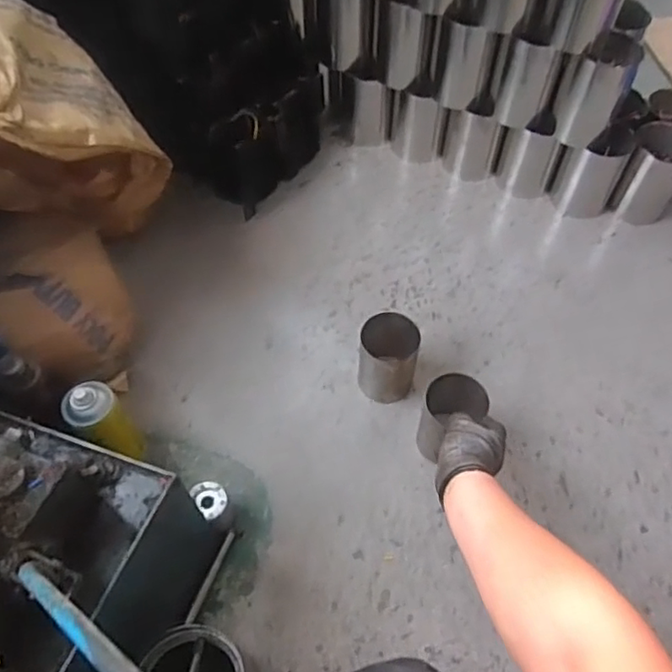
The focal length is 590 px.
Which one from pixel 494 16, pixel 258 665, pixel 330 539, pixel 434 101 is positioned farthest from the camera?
pixel 434 101

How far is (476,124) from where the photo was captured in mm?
1148

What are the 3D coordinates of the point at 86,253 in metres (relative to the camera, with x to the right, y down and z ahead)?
(-0.372, -0.122, 0.940)

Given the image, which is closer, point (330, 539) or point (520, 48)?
point (330, 539)

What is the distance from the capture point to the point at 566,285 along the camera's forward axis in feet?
3.562

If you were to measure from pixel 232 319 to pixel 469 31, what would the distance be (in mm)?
652

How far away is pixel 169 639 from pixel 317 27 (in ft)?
3.501

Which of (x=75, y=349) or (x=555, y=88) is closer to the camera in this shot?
(x=75, y=349)

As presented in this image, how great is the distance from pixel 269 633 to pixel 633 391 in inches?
27.20

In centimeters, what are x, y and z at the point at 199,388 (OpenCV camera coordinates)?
(-21.6, 8.6, 97.6)

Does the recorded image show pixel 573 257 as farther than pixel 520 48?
Yes

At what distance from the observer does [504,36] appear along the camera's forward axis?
3.354 ft

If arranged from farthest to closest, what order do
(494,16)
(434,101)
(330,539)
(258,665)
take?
(434,101) > (494,16) > (330,539) > (258,665)

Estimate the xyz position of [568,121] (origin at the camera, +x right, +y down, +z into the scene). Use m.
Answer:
(0.431, -0.395, 1.079)

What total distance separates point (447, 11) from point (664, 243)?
2.011 feet

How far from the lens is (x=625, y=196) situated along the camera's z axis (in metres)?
1.160

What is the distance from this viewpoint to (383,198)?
4.091ft

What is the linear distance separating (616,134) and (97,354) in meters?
0.999

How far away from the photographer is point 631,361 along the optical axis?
1.005 metres

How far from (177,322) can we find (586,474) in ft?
2.335

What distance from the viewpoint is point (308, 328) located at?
103.8 cm

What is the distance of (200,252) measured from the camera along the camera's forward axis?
1135mm

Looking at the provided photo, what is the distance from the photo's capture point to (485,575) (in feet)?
1.669
